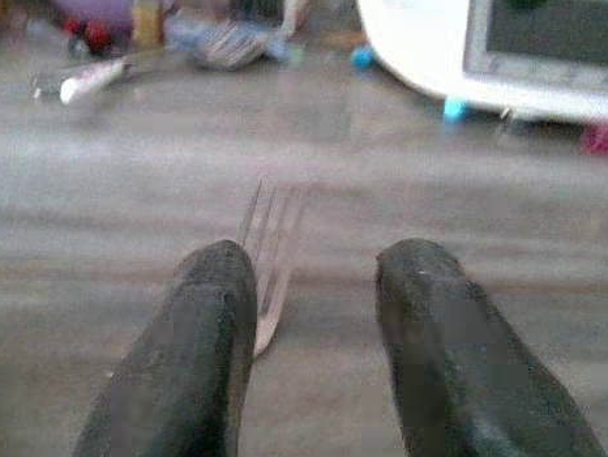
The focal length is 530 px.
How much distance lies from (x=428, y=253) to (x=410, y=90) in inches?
14.18

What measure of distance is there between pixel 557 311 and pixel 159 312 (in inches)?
6.85

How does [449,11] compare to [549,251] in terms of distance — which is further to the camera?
[449,11]

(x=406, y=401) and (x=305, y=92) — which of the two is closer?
(x=406, y=401)

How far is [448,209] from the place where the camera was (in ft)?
0.848

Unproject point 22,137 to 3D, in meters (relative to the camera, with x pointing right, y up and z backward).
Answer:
(-0.148, 0.048, -0.268)

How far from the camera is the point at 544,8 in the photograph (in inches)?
14.23

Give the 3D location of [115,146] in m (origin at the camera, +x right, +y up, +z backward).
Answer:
(-0.100, 0.043, -0.272)

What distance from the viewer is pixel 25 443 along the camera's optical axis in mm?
124

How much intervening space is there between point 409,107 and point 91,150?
22.9 cm

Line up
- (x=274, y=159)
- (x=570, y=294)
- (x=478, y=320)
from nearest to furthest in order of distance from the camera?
(x=478, y=320)
(x=570, y=294)
(x=274, y=159)

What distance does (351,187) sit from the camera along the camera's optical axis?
265 millimetres

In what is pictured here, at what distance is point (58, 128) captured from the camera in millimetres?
283

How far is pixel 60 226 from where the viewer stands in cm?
20.4

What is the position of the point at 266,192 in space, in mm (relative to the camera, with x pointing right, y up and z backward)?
(-18, 17, -249)

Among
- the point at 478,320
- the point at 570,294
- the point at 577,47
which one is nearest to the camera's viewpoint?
the point at 478,320

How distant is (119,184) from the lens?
23.8cm

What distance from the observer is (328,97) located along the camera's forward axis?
1.274ft

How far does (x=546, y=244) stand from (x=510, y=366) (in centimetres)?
19.9

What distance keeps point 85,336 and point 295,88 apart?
0.284 metres

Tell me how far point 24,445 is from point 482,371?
0.374ft

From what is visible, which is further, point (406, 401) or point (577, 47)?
point (577, 47)

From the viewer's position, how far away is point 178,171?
0.842ft
